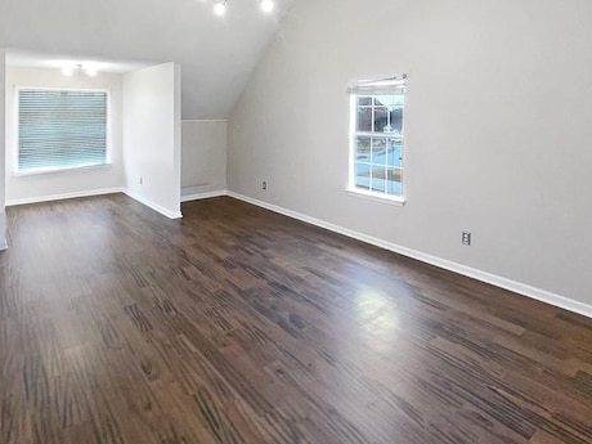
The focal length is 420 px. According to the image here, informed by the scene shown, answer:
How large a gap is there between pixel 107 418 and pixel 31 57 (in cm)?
527

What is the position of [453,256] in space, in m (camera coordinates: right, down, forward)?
(1.65, 0.37, 4.63)

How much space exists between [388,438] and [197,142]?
669cm

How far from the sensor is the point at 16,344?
9.09 feet

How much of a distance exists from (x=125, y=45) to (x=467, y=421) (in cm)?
560

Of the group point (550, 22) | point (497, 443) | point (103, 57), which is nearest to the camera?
point (497, 443)

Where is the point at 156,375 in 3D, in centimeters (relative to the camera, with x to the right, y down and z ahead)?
(-88, 96, 254)

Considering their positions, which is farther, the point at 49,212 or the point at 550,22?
the point at 49,212

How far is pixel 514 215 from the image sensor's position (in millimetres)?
4105

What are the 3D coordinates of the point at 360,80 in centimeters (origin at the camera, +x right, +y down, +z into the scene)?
(78, -175, 528)

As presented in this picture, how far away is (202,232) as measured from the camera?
5.73m

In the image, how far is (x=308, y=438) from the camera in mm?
2114

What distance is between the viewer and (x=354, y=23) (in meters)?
5.27

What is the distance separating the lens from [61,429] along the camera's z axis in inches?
79.8

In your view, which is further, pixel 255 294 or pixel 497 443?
pixel 255 294

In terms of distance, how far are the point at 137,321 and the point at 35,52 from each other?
397 centimetres

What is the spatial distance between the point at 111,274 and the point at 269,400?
2502mm

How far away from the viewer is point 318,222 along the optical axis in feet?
20.4

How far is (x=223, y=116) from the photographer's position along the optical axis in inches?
314

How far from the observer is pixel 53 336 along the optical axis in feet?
9.54

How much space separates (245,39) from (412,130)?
3.06 m

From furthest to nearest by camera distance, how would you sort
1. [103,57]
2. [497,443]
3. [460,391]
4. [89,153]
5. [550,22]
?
[89,153]
[103,57]
[550,22]
[460,391]
[497,443]

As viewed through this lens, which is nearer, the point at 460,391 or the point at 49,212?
the point at 460,391
